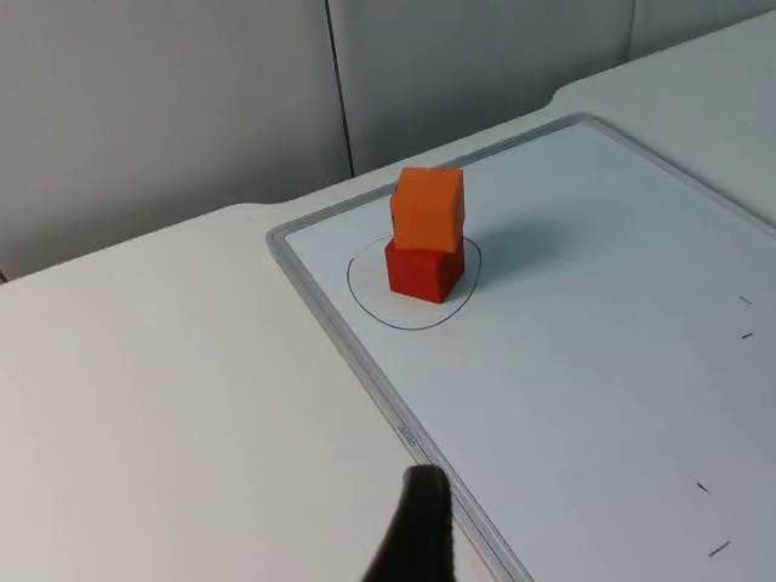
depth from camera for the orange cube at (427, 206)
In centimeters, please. Relative to the camera, the orange cube at (427, 206) sits at a depth of 57.2 centimeters.
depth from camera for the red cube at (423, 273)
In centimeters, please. Relative to the camera, the red cube at (423, 273) sits at a depth of 61.2 centimeters.
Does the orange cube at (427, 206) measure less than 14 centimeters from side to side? yep
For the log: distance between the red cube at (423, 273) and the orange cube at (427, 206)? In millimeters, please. The direct distance between the red cube at (423, 273) and the orange cube at (427, 206) works out to 64 millimeters.
